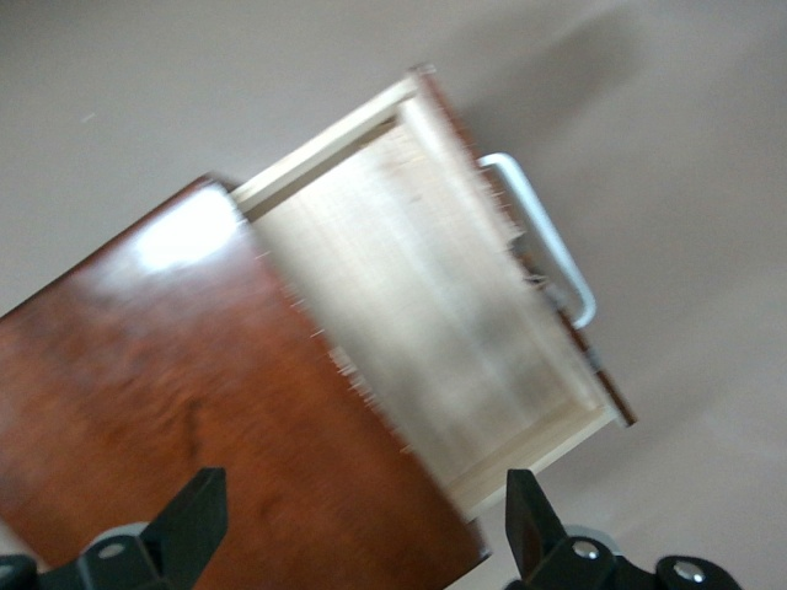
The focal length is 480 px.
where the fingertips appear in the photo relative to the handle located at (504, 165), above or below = below
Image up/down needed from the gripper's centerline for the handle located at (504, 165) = up
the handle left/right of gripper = right
